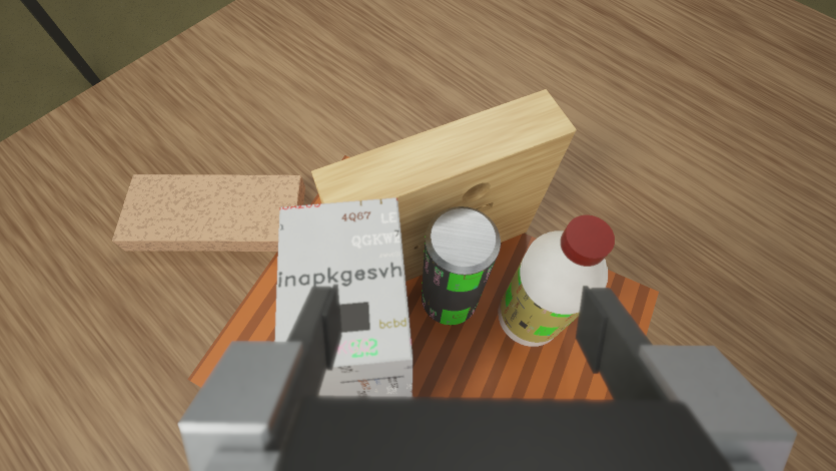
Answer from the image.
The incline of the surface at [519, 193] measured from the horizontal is 90°.
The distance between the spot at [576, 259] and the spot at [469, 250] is 7cm.
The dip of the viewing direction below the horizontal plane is 64°.
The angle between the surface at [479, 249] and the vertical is 90°.
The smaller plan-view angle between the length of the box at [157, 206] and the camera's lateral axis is 0°.
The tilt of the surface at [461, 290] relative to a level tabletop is 90°.
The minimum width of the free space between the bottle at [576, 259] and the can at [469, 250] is 2cm.
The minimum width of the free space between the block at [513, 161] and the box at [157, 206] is 5cm.
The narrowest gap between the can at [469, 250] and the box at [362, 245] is 2cm.
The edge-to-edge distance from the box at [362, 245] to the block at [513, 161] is 2cm.
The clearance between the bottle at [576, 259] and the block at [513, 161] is 5cm.
